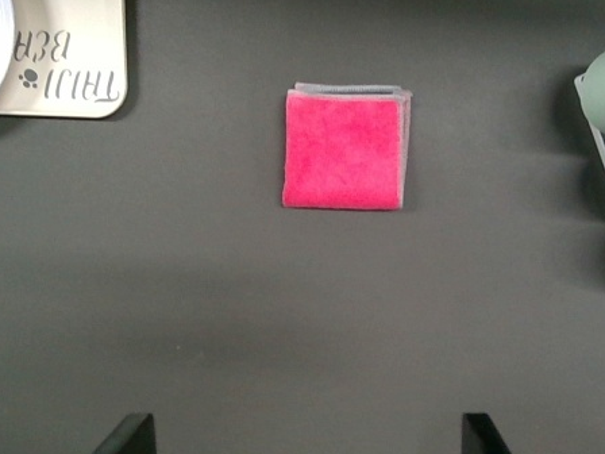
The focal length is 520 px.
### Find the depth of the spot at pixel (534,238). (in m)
0.526 m

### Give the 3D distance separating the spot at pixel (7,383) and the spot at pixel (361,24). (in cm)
56.2 cm

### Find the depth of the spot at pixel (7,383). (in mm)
618 mm

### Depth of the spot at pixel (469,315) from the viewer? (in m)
0.546 m

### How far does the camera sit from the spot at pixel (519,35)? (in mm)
502 mm

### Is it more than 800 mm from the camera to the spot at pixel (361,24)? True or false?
False

